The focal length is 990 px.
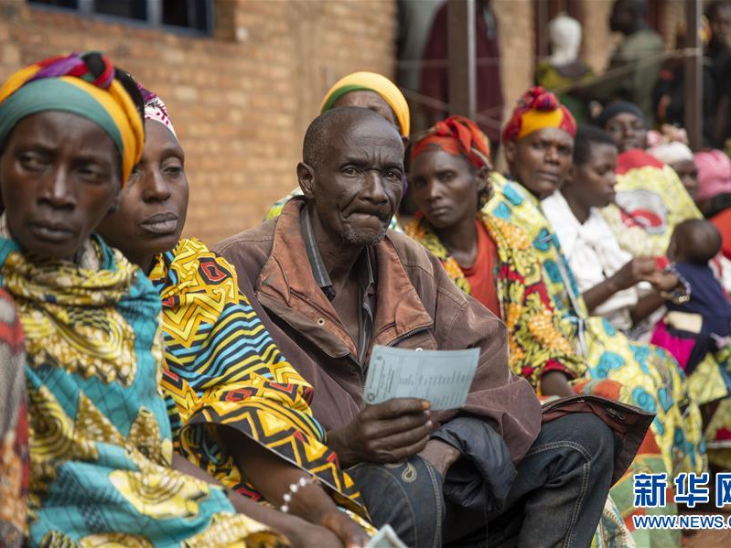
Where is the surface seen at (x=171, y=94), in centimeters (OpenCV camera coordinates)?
(-121, -111, 615)

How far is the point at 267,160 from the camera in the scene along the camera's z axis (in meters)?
7.05

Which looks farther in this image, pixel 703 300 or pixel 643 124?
pixel 643 124

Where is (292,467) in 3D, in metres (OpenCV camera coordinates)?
(-0.17, 0.45, 2.32)

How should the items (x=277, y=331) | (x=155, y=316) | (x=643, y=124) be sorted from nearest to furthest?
(x=155, y=316) < (x=277, y=331) < (x=643, y=124)

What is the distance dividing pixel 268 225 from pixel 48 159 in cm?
116

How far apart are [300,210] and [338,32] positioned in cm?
486

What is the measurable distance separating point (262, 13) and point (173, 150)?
15.1ft

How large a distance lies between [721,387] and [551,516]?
2833mm

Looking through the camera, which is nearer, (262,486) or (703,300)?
(262,486)

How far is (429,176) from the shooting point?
402 centimetres

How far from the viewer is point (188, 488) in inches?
80.7

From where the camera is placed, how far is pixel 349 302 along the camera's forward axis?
301 cm

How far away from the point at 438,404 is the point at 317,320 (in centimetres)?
45

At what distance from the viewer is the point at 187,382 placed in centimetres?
239

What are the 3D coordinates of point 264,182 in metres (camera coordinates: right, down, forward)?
(-0.72, -0.65, 7.05)

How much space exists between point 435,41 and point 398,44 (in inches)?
17.8

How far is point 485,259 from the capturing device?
4.09m

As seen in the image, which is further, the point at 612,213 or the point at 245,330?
the point at 612,213

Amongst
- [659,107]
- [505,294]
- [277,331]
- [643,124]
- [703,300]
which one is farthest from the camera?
[659,107]

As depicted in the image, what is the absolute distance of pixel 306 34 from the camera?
729 cm

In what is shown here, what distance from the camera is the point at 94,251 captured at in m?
2.11

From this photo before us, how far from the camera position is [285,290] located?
9.16ft
